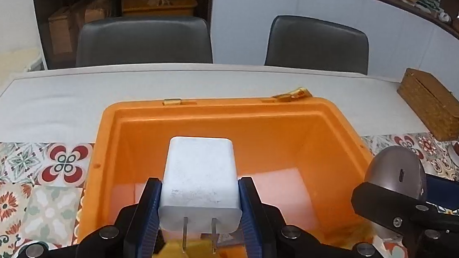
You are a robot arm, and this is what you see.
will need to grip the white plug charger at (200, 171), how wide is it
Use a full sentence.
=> Side to side, the width of the white plug charger at (200, 171) is about 1.4 inches.
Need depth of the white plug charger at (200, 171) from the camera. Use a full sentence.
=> In camera coordinates, the white plug charger at (200, 171) has a depth of 4.8 inches.
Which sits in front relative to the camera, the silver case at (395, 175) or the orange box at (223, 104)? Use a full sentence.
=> In the comparison between the silver case at (395, 175) and the orange box at (223, 104), the closer to the camera is the silver case.
